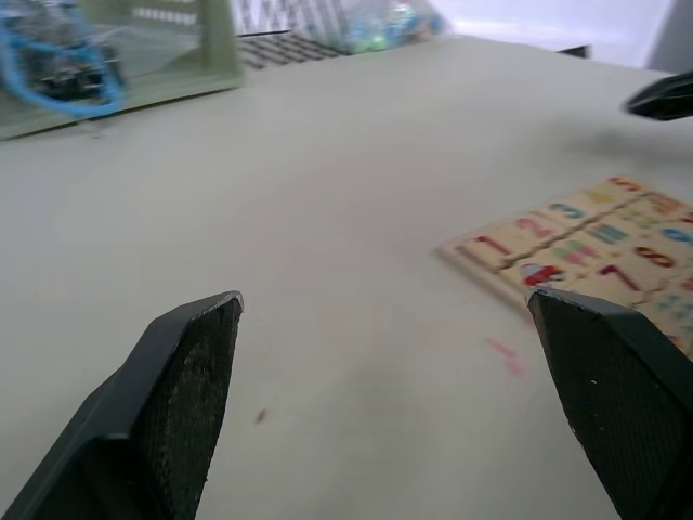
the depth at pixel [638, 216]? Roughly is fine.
roughly 11 inches

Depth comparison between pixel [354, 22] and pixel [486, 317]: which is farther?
pixel [354, 22]

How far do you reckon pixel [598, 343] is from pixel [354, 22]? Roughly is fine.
roughly 27 inches

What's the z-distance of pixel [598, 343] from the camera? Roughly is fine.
roughly 3 inches

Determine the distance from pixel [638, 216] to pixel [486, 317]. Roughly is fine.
roughly 6 inches

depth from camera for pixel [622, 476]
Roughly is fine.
roughly 3 inches

